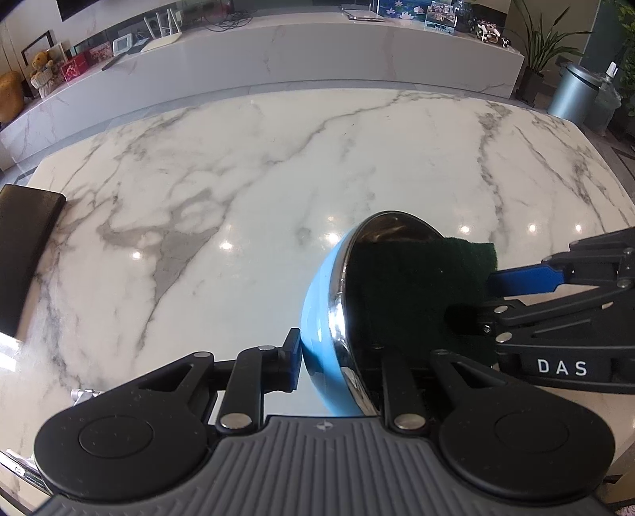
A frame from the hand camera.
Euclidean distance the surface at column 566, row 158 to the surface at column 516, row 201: 23 centimeters
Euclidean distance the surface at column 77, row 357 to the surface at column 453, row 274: 33 centimeters
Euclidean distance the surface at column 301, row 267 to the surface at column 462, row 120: 35 centimeters
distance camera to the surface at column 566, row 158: 37 centimeters
